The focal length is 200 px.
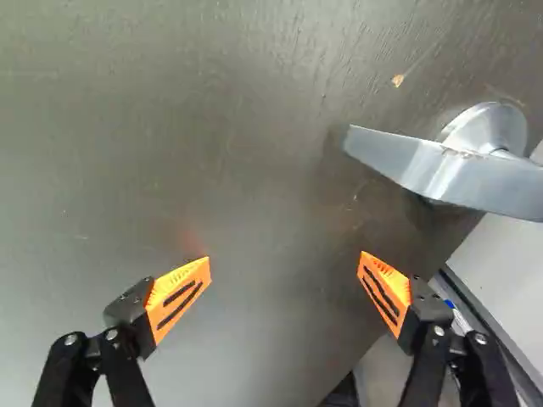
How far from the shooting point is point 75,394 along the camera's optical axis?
76 millimetres

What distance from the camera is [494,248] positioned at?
0.468 metres

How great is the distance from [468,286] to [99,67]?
2.469 feet

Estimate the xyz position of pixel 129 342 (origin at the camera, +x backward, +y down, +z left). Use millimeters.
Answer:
(-96, 63, 72)

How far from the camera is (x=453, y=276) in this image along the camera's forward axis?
1.800 ft

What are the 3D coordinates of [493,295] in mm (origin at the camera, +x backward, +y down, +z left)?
(-443, 189, -486)

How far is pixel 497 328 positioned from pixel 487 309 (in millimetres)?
42

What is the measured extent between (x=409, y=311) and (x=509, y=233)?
0.560 meters

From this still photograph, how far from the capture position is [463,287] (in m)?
0.514

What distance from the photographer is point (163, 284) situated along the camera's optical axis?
0.438 ft

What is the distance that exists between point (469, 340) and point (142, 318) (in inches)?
6.77

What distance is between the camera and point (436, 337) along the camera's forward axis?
0.328ft

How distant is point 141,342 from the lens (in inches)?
3.86

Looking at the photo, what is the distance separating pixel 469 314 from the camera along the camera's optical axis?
1.574 ft
